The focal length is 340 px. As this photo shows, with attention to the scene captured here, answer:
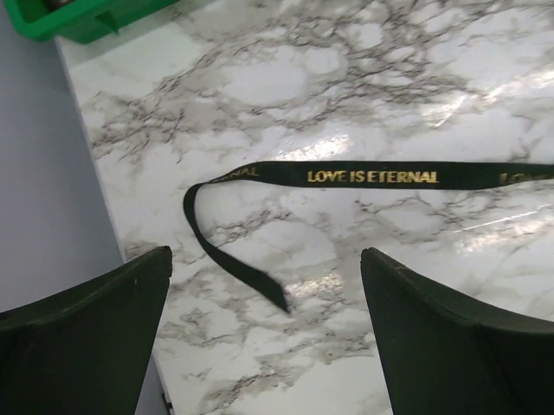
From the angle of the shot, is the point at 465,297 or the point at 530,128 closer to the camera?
the point at 465,297

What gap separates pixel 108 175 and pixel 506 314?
14.21 inches

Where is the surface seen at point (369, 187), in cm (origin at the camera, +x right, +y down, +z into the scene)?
(8.1, -2.2, 30.7)

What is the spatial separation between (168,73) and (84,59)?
0.093 meters

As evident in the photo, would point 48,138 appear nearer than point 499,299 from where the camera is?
No

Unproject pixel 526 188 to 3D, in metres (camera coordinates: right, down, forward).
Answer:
(0.211, -0.019, 0.286)

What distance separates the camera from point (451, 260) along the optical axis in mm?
302

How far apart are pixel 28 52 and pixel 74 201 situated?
153 millimetres

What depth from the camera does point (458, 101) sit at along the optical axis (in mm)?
287

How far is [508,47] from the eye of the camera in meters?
0.276

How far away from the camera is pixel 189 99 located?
32.6 centimetres

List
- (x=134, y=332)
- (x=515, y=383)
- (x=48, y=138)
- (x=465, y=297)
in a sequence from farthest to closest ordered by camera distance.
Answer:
(x=48, y=138) → (x=134, y=332) → (x=465, y=297) → (x=515, y=383)

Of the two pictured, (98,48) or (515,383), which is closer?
(515,383)

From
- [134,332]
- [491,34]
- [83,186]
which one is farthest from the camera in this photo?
[83,186]

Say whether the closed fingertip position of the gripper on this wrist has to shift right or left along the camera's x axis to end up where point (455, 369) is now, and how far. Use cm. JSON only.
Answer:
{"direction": "right", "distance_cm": 4.4}

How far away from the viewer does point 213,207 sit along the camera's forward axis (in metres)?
0.335

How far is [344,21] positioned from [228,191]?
0.609ft

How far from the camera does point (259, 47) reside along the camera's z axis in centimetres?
31.0

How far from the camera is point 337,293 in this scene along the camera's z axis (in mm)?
324

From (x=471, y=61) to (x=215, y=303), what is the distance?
1.059ft

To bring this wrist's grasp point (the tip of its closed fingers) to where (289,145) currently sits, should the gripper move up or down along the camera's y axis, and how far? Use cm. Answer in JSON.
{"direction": "up", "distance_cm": 8.0}

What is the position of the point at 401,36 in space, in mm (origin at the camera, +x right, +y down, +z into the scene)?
(105, -151, 289)

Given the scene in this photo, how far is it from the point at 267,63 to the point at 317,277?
0.206 meters

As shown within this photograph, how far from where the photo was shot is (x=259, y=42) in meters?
0.309

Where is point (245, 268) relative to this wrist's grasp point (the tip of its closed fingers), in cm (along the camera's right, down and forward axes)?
(-2.7, 3.8, 18.7)

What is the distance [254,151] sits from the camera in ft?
1.054

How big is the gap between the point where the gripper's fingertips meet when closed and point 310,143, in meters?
0.184
